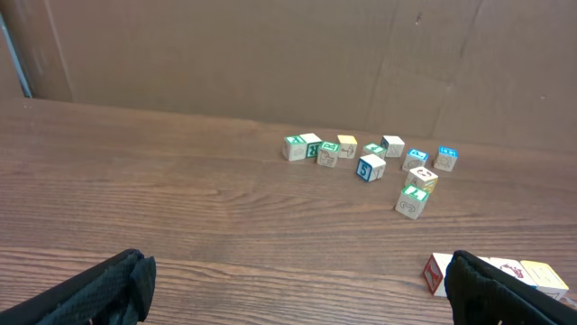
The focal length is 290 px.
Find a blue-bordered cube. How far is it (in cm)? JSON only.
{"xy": [371, 165], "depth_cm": 44.3}
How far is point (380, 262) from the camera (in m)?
0.319
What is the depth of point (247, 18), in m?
0.534
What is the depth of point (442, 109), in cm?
60.3
